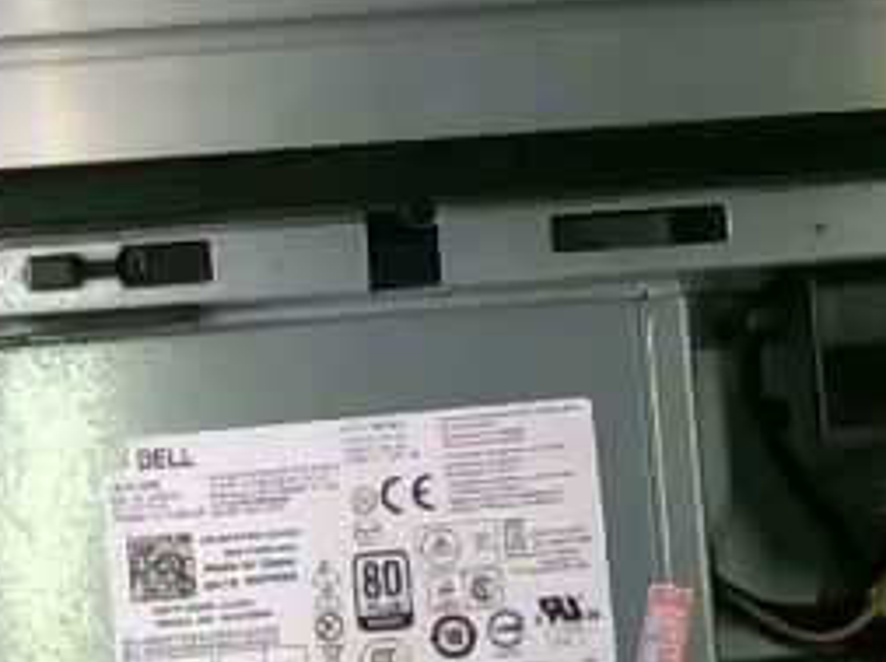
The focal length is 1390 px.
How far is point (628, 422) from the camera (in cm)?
21.8
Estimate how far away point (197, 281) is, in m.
0.209
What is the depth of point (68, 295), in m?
0.208
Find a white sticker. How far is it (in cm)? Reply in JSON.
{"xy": [411, 548], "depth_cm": 21.7}
